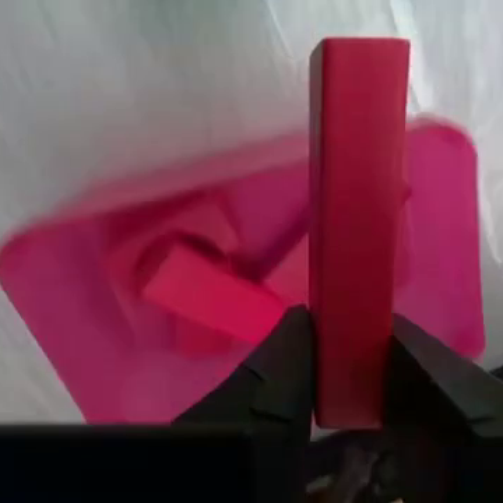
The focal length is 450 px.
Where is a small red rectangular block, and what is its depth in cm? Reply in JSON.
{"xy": [358, 64], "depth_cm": 7.3}
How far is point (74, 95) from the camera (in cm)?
21.1
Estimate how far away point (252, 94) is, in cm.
21.9
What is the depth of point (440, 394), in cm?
6.5
